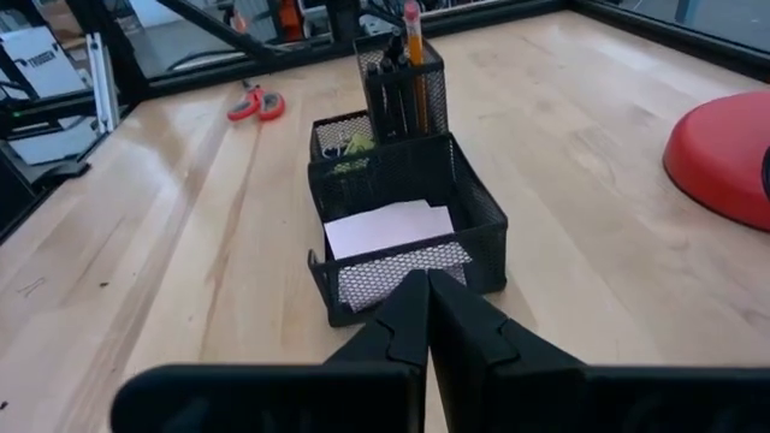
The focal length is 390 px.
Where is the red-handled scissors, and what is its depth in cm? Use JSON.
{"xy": [262, 102], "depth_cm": 49.6}
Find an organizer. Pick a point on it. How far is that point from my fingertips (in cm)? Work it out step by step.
Where the fingertips would meet: pixel (424, 283), depth ≈ 10.9 cm
Organizer: pixel (426, 73), depth ≈ 24.3 cm
Forward = object depth - fingertip depth = 24.3 - 10.9 = 13.4 cm
Right of the fingertips ≈ 1.4 cm
Down from the fingertips ≈ -10.8 cm
Straight-line distance = √(forward² + right² + down²) = √(13.4² + 1.4² + (-10.8)²) = 17.3 cm
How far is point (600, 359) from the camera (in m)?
0.184
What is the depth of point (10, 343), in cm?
25.5
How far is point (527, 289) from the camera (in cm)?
22.1
